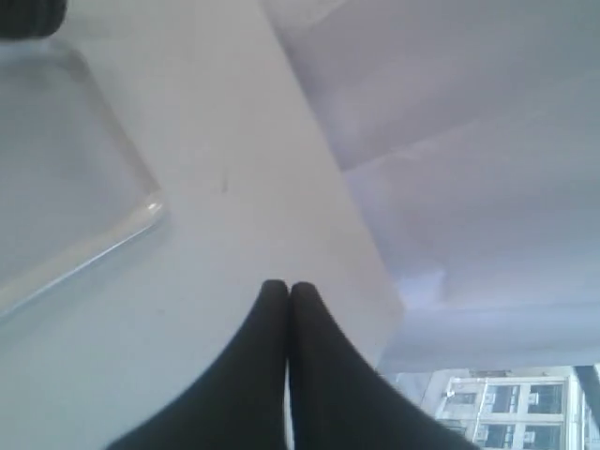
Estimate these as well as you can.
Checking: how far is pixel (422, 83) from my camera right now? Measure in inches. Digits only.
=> 26.9
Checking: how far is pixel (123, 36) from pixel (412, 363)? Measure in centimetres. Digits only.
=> 73.8
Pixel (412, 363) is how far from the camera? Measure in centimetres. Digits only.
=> 88.5
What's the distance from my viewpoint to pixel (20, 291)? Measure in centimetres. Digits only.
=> 33.9
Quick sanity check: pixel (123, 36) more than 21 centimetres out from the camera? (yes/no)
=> yes
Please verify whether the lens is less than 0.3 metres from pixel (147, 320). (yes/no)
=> no
